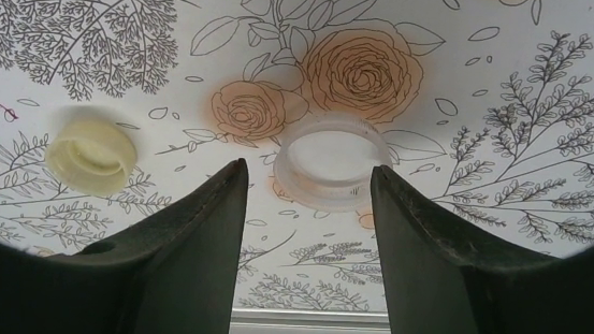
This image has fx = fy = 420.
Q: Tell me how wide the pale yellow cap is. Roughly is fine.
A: 3 cm
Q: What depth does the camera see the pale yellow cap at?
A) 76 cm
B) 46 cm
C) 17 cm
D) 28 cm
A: C
